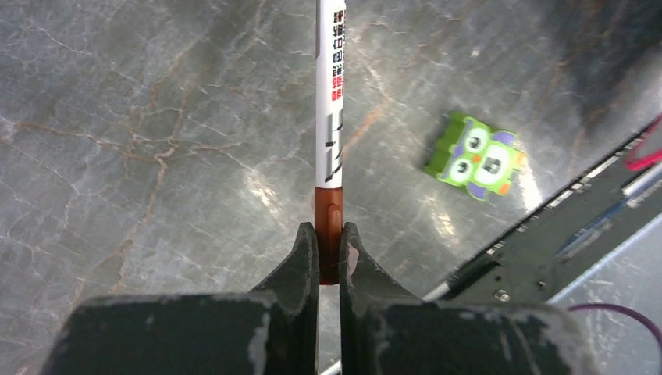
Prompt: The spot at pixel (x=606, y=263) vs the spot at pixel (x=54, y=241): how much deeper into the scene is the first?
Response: 179 mm

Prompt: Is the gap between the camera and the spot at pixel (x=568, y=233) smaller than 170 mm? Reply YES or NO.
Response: NO

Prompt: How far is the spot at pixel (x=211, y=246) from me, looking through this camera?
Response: 219 mm

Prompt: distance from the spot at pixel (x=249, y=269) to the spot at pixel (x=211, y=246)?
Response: 32 mm

